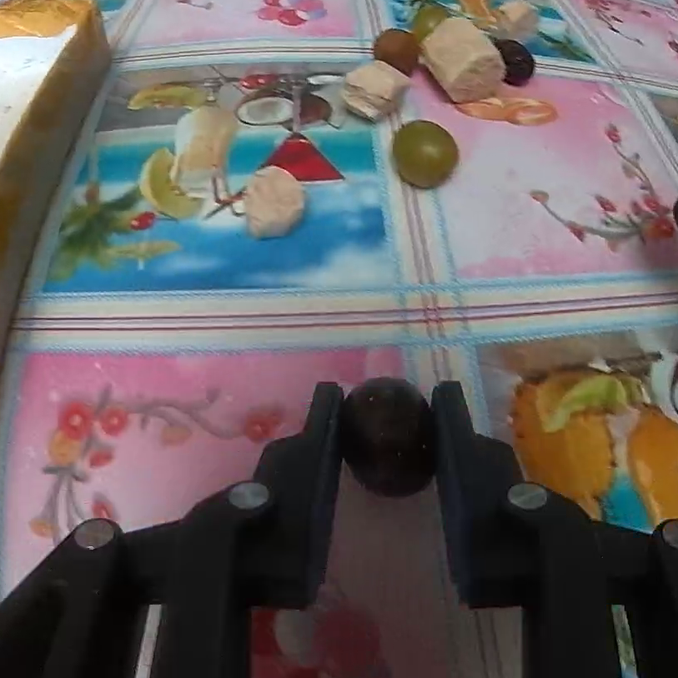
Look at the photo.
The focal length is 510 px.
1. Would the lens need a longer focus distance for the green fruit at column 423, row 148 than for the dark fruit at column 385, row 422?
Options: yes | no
yes
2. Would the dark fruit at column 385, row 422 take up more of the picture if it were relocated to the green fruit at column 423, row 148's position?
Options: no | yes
no
